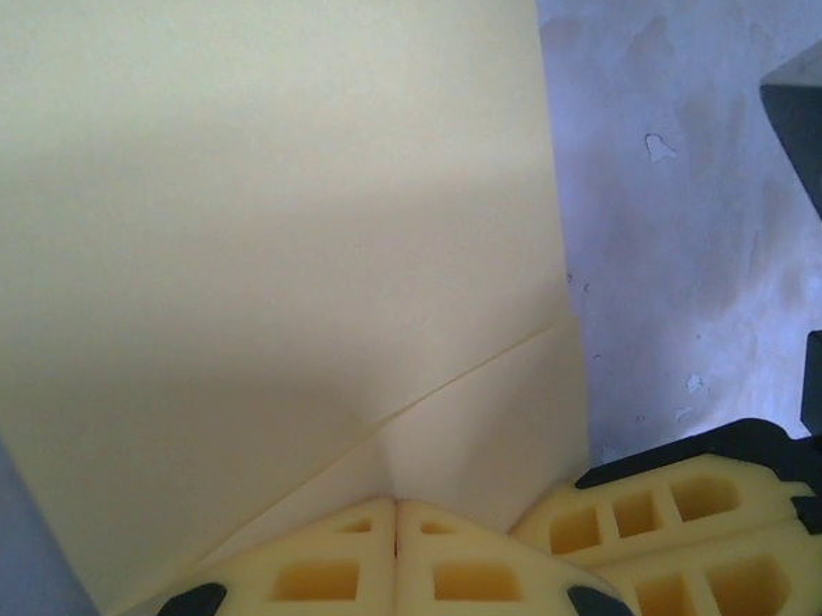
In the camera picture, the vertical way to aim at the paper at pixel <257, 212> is up.
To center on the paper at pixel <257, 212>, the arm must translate left.
